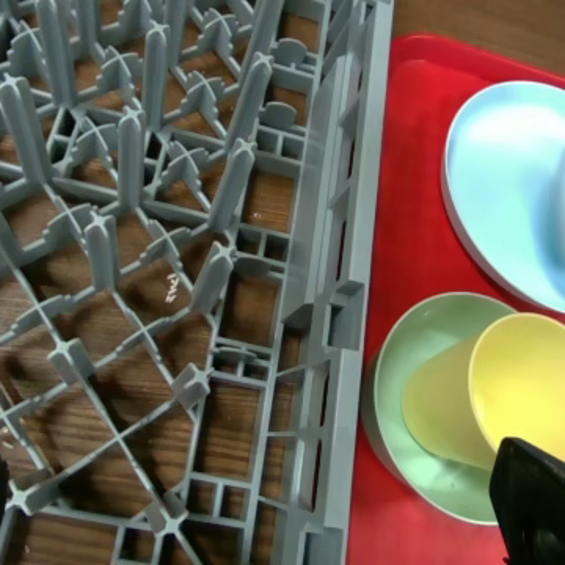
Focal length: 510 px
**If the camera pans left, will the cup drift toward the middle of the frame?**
no

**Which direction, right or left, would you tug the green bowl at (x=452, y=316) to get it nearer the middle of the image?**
left

